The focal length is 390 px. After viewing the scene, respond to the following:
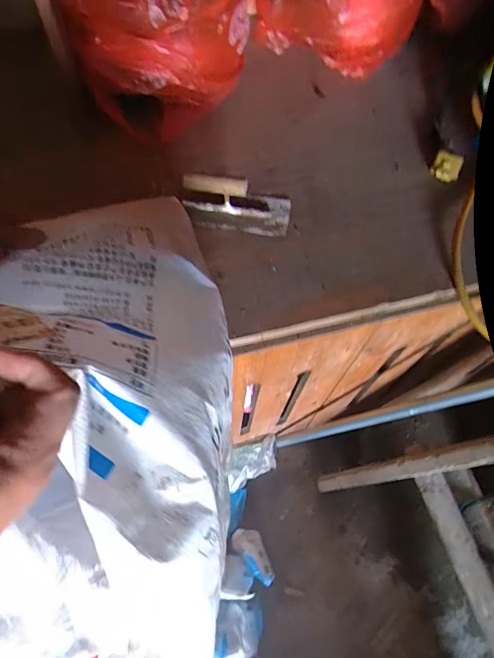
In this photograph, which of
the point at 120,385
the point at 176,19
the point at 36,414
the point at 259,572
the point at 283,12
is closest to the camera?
the point at 36,414

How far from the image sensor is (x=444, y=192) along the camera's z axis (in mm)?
647

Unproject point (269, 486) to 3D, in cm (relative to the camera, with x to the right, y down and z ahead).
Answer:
(6.3, 44.3, 110.0)

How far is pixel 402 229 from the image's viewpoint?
2.000 ft

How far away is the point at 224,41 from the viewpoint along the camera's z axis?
1.992 feet

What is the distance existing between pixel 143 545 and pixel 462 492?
2.485 ft

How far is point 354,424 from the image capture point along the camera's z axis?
0.83 metres

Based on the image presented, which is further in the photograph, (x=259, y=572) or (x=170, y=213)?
(x=259, y=572)

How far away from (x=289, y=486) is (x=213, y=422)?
2.833 ft

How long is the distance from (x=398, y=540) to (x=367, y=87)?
3.547 ft

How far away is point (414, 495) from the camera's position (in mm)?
1051

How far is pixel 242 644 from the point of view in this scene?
0.85 meters

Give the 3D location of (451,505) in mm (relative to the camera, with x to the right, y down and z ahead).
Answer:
(388, 334, 740)

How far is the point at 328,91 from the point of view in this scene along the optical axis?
74.4 centimetres

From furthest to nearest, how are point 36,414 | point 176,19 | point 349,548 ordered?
point 349,548, point 176,19, point 36,414

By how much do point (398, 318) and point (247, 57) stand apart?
542 millimetres

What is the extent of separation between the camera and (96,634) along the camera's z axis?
13.61 inches

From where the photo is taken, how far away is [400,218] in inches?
24.40

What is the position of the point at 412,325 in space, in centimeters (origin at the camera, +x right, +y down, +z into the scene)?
(25.9, -0.5, 61.1)

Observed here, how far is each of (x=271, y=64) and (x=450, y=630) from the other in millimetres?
1324

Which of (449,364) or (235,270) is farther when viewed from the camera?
(449,364)

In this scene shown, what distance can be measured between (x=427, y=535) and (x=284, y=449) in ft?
1.41

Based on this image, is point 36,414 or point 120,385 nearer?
point 36,414
